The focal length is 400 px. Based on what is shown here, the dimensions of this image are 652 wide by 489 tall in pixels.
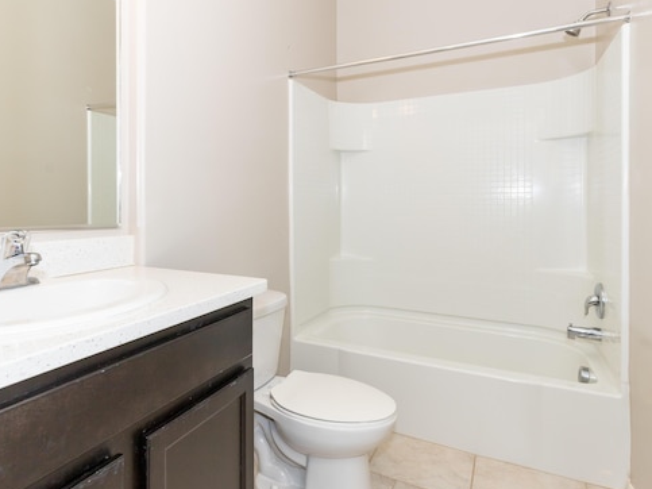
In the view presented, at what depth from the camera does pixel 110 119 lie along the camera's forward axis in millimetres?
1189

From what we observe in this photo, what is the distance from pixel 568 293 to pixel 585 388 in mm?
718

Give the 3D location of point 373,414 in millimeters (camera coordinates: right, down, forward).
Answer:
(153, 569, 1367)

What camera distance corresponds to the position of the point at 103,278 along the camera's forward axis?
3.25ft

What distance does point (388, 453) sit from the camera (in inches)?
72.8

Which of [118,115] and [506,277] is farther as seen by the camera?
[506,277]

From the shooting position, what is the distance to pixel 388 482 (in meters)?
1.65

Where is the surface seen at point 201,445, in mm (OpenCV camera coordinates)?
(-253, 406, 788)

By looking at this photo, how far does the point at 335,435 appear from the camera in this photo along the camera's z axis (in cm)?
130

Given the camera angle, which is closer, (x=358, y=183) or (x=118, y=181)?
(x=118, y=181)

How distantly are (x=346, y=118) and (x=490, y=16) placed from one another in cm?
102

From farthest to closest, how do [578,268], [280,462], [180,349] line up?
[578,268] > [280,462] > [180,349]

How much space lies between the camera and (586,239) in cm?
235

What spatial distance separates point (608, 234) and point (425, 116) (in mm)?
1201

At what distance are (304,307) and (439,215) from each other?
103cm

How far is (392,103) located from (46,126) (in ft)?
6.95

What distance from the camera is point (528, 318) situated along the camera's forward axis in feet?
7.91

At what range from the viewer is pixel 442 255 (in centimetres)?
260

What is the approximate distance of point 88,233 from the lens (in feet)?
3.75

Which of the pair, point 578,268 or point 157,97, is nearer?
point 157,97

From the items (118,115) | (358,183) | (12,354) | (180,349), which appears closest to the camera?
(12,354)

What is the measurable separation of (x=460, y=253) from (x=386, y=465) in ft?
4.36

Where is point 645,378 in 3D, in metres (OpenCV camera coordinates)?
(1.09, 0.46, 1.50)
